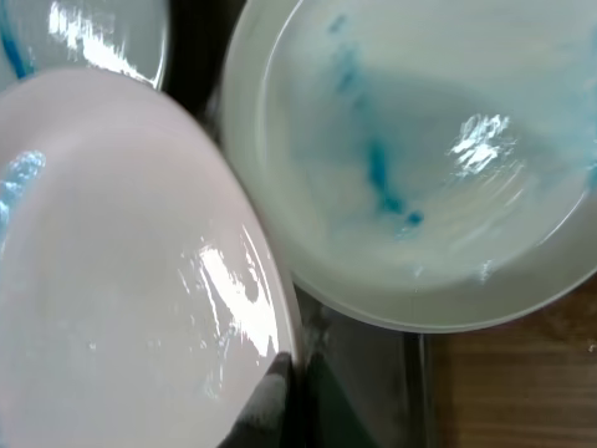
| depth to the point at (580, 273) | 0.193 m |
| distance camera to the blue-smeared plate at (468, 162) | 0.194 m |
